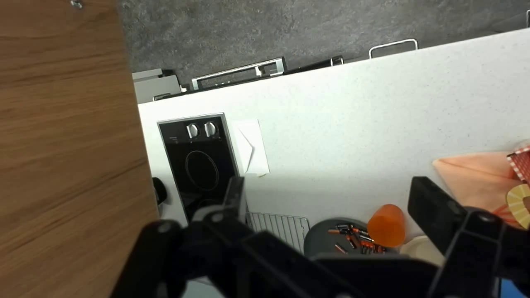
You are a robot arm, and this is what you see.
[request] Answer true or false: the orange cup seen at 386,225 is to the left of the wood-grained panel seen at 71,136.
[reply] False.
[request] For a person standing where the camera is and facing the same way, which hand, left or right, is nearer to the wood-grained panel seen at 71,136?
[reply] Left.
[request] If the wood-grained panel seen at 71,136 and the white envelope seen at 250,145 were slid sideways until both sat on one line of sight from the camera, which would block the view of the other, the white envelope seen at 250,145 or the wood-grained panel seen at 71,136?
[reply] The wood-grained panel.
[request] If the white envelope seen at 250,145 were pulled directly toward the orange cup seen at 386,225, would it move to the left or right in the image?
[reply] Right.
